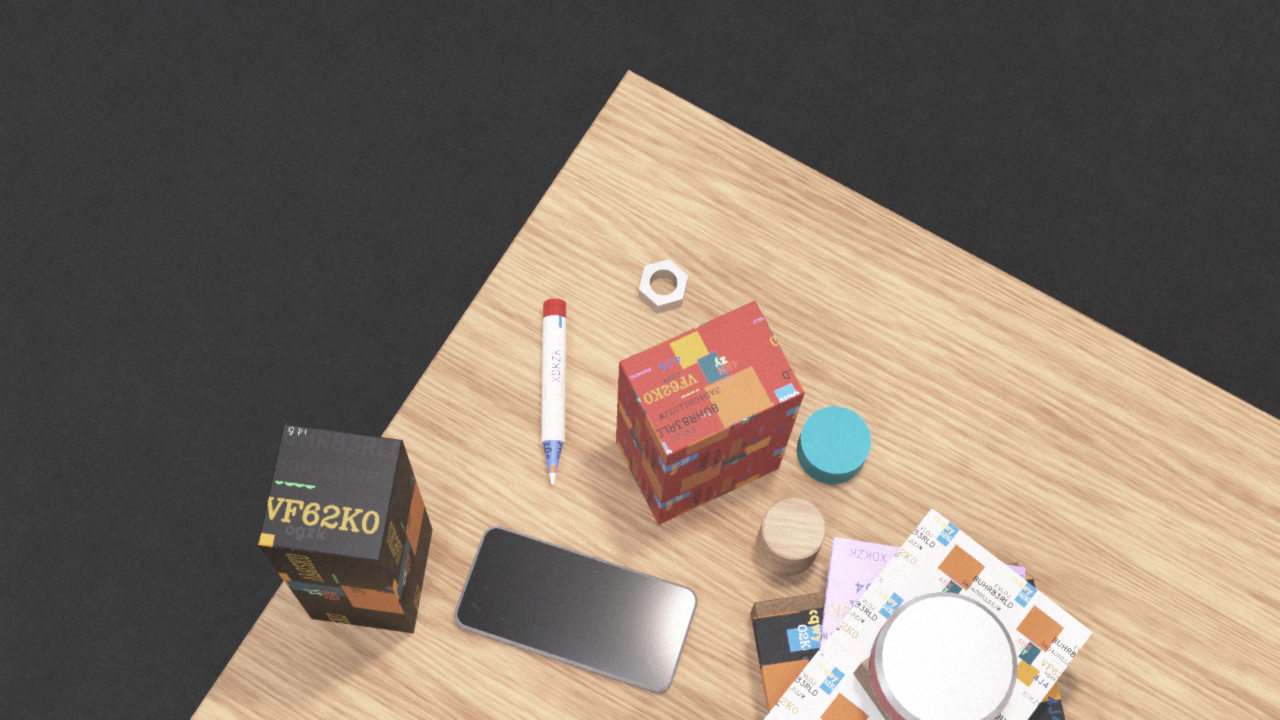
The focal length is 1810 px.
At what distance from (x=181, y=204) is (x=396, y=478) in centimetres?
122.6

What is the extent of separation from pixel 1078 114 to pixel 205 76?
1.08 m

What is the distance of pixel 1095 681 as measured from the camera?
1231 millimetres

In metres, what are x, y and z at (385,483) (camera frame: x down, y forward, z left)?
(0.071, 1.048, 0.147)

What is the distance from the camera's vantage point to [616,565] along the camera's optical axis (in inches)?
48.92

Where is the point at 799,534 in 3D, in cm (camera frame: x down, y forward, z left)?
(11.6, 120.9, -10.6)

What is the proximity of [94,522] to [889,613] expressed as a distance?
1179 millimetres

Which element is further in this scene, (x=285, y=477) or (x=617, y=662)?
(x=617, y=662)

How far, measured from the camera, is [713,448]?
1138 millimetres

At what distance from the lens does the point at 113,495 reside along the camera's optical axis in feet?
6.75

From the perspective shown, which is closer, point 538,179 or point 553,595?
point 553,595

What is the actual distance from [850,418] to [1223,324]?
1.06m

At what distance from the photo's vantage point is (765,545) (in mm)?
1214

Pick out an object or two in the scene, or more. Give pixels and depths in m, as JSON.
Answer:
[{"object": "can", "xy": [943, 660], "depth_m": 1.075}, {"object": "box", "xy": [706, 411], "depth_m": 1.112}]

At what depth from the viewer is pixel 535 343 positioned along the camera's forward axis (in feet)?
4.28

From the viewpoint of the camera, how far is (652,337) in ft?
4.29

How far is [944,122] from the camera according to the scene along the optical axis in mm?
2243
